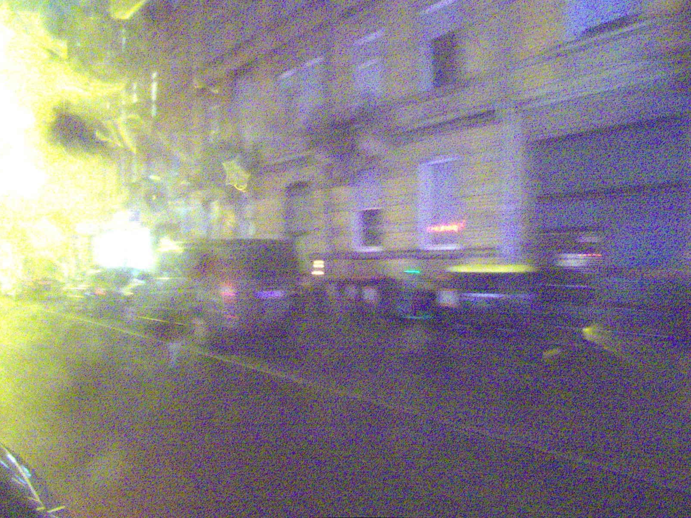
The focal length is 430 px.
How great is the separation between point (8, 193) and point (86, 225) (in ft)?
76.6

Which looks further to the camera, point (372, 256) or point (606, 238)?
point (372, 256)

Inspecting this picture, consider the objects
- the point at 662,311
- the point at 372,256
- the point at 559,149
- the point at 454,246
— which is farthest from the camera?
the point at 372,256

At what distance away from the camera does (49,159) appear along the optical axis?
29957 millimetres

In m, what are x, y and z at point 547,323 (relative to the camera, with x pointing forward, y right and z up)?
(8.32, 3.98, -1.23)

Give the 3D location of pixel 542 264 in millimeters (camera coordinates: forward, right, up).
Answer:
(8463, 3945, -109)

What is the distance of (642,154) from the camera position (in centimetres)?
727

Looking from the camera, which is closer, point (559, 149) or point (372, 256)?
point (559, 149)

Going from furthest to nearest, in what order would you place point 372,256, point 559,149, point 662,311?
point 372,256, point 559,149, point 662,311

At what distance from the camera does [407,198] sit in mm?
10413

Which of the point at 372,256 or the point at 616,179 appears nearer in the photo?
the point at 616,179

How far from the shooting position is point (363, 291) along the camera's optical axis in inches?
412

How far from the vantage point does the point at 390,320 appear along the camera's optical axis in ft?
33.1

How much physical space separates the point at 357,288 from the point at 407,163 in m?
3.21

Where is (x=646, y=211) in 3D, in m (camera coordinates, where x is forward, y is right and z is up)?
(7.24, 5.21, 0.80)

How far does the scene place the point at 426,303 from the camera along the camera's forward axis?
998 cm

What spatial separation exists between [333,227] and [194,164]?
8666 mm

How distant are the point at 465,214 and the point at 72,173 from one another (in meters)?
28.5

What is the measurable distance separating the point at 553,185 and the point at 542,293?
207 centimetres

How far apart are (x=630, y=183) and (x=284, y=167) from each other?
942 cm

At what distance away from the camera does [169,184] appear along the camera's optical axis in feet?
63.1

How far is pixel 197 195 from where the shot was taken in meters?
17.5

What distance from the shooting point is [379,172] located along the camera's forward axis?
11241 mm
